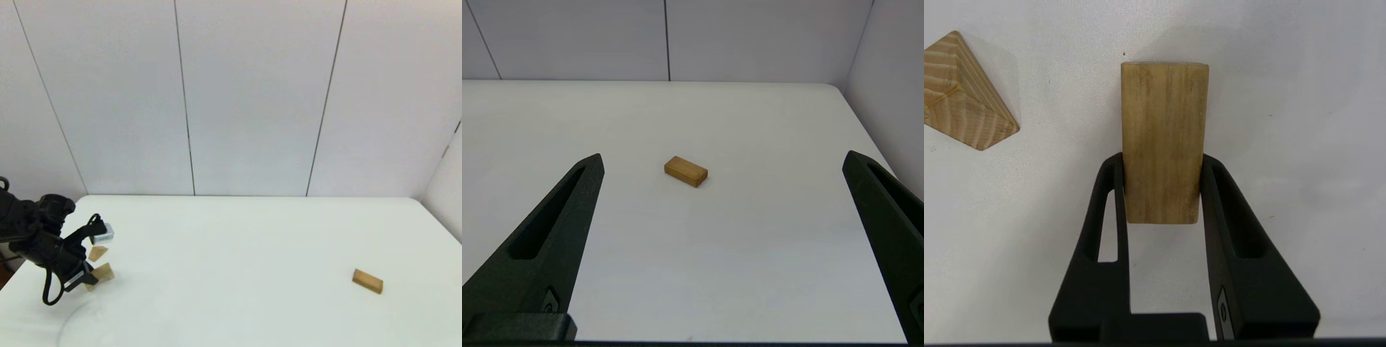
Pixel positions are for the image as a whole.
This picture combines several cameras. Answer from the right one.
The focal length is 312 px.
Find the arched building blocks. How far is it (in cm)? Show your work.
Pixel: (1163, 142)
Edge pixels: (1162, 224), (1165, 63)
Apparent span = √((1165 − 1162)² + (224 − 63)²) = 161 px
True span ≈ 6.0 cm
Distance = focal length × true span / apparent span = 312 × 6.0 / 161 = 11.6 cm
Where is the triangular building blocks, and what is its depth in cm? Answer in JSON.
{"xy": [959, 91], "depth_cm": 11.6}
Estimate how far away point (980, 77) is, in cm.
13.1
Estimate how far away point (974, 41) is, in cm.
13.1
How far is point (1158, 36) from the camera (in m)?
0.12
